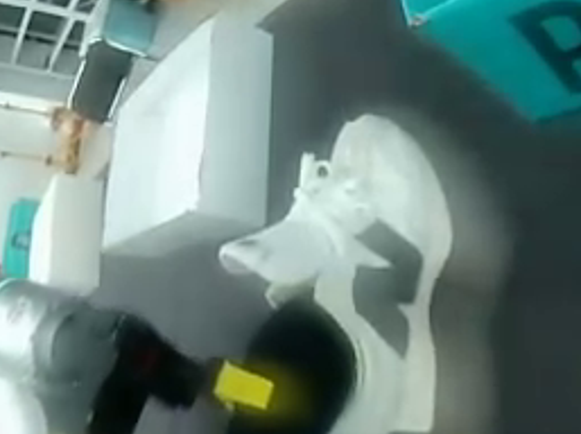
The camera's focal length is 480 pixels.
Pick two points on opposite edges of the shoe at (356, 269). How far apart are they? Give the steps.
Physical size ≈ 23.0 cm
Opposite edges: (300, 167), (433, 409)
Apparent size = sqrt((433 - 300)^2 + (409 - 167)^2) = 276 px
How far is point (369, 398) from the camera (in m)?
0.336
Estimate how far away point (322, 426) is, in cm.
32.4
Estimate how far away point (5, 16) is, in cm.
370.0
